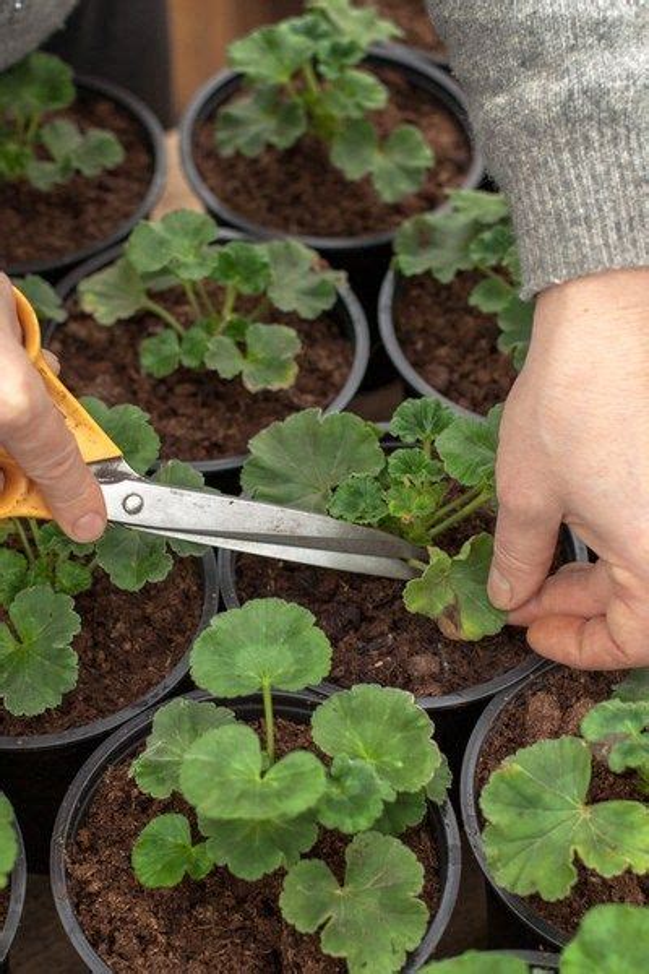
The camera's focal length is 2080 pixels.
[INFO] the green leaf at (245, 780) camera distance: 60.0 cm
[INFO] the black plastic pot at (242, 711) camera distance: 69.3 cm
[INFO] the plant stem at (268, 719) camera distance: 63.8 cm
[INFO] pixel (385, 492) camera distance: 69.7 cm
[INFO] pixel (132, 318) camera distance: 86.4 cm
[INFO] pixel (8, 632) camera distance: 69.1 cm
